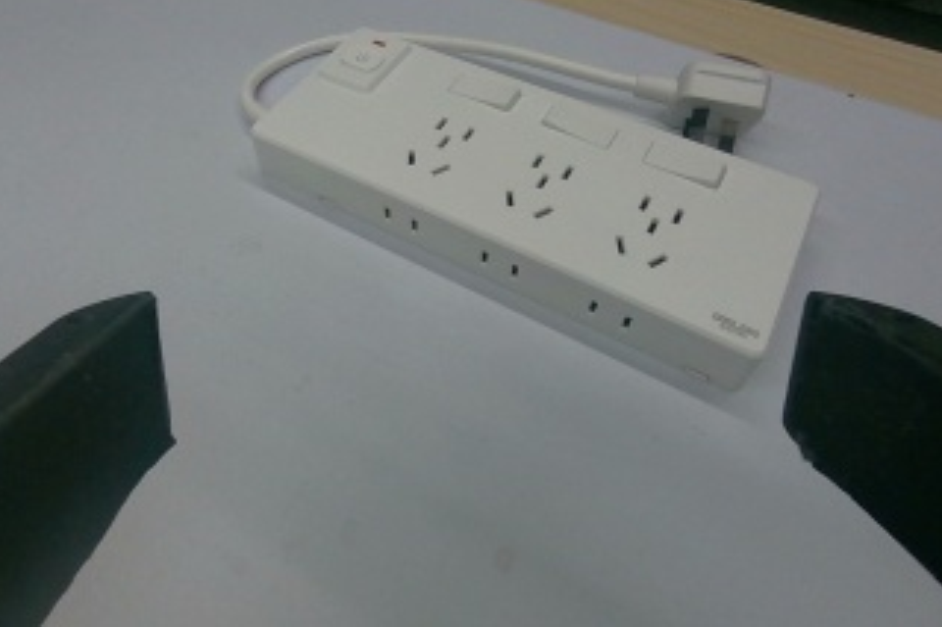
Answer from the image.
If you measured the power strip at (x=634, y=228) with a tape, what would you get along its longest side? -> Approximately 210mm
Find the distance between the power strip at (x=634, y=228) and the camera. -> Approximately 231mm
